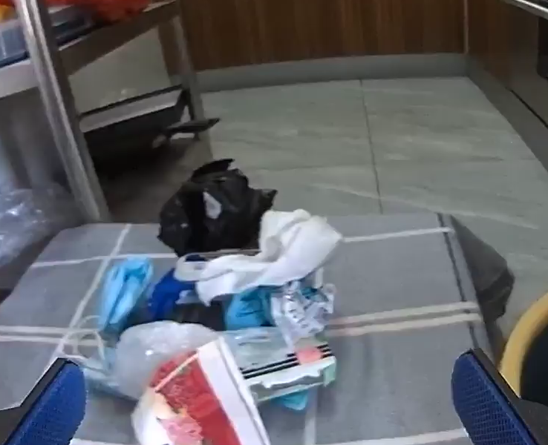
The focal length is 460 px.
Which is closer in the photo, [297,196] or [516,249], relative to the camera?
[516,249]

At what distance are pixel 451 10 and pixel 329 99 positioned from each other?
0.610m

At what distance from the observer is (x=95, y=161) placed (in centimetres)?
97.4

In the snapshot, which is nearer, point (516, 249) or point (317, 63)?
point (516, 249)

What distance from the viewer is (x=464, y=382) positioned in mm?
101

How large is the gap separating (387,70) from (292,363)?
5.212 feet

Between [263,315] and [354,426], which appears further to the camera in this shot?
[263,315]

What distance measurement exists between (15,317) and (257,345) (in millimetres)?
296

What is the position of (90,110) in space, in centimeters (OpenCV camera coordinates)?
(-48.0, -29.4, 110.7)

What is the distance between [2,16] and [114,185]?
1.629ft

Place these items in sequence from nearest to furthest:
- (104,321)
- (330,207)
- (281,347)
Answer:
(281,347), (104,321), (330,207)

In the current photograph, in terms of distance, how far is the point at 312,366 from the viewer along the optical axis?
30.9 cm

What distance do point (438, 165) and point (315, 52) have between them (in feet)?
2.700

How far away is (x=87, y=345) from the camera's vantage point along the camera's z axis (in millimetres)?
402

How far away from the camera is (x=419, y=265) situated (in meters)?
0.432

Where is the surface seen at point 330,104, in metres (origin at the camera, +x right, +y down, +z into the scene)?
(0.193, -0.401, 1.516)

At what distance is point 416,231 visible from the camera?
481 millimetres

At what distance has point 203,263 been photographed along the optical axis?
40.9 cm

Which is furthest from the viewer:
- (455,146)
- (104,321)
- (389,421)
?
(455,146)

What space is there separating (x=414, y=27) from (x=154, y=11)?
113.7 centimetres

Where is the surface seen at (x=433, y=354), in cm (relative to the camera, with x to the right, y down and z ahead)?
(12.7, 10.5, 33.9)

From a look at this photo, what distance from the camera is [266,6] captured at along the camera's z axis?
1.594 meters

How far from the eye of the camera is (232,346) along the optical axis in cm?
32.8
